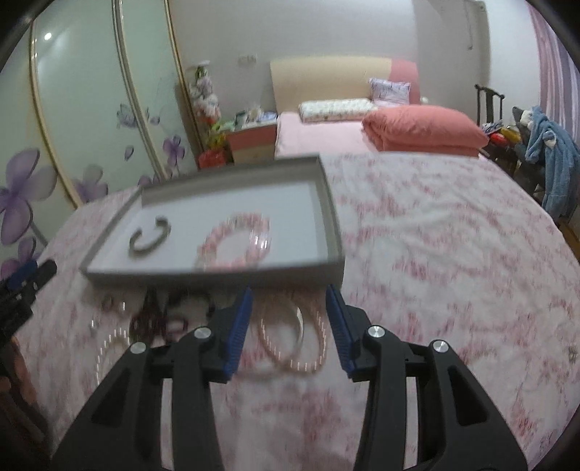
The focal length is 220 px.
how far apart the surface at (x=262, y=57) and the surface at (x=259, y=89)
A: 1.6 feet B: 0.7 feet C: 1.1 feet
C: 1.1 feet
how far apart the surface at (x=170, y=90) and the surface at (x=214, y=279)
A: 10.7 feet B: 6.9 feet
B: 6.9 feet
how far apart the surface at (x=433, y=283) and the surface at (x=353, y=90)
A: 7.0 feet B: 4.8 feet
A: 7.0 feet
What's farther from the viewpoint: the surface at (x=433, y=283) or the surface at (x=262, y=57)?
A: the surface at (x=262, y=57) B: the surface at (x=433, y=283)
A: the surface at (x=262, y=57)
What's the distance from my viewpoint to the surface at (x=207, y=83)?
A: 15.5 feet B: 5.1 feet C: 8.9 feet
B: 5.1 feet
